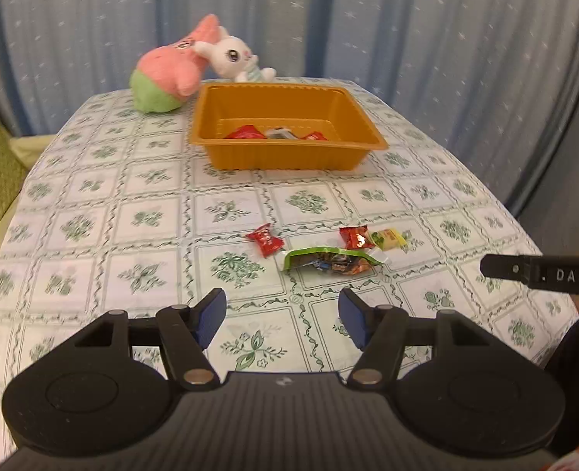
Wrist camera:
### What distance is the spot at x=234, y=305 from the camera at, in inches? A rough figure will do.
10 in

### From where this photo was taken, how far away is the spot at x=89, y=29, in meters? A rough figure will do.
0.58 m

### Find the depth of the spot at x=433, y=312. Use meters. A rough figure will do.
0.27 m

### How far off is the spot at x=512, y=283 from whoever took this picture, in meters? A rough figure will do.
0.30 m

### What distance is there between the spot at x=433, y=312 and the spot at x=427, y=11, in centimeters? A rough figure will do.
90 cm

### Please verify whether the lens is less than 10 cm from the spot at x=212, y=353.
no

